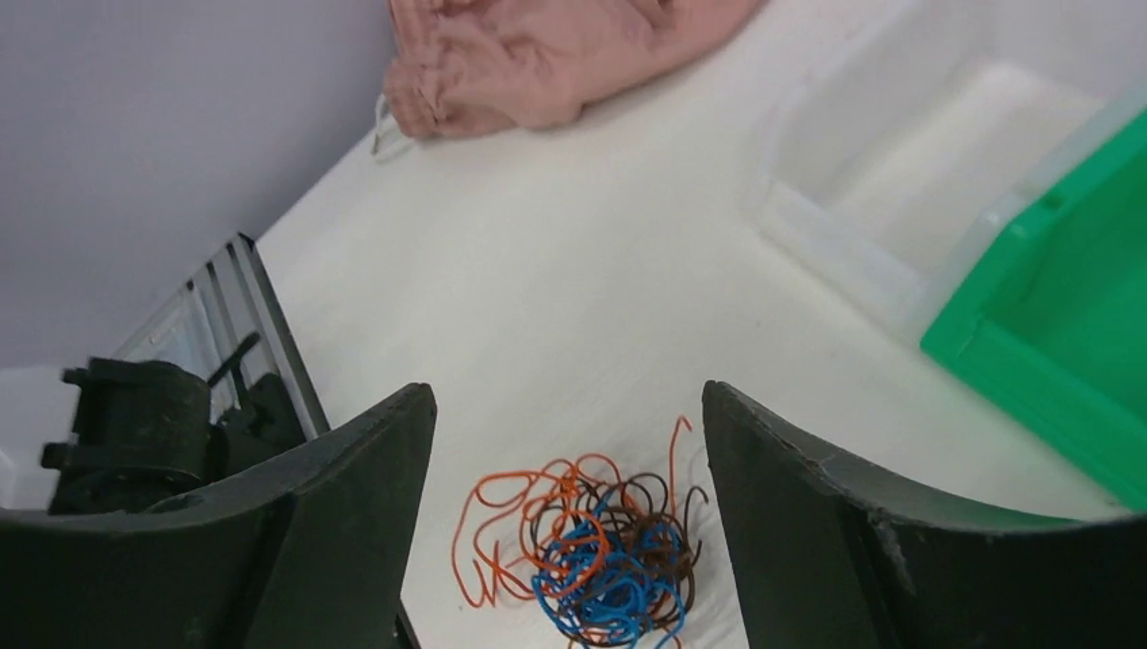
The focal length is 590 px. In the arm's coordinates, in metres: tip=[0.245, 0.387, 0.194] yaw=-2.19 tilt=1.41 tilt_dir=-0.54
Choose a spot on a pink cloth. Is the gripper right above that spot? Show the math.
Pink cloth: pixel (503, 64)
Spot straight below the gripper: (716, 518)
Gap right in the picture ~ -0.115 m
Gap up in the picture ~ 0.348 m
Picture right, in the arm's axes = (cos(yaw), sin(yaw)) = (cos(-2.19), sin(-2.19)) = (-0.580, -0.814)
Picture up, in the arm's axes = (-sin(yaw), cos(yaw)) = (0.814, -0.580)
Move = gap right * picture right + gap up * picture up = -0.115 * (-0.580, -0.814) + 0.348 * (0.814, -0.580) = (0.350, -0.108) m
Target = tip + move = (0.245, 0.387) + (0.350, -0.108) = (0.595, 0.279) m
Distance to move = sqrt(0.350**2 + (-0.108)**2) = 0.366 m
Lined up (within 0.02 m)? 0.366 >= 0.02, so no
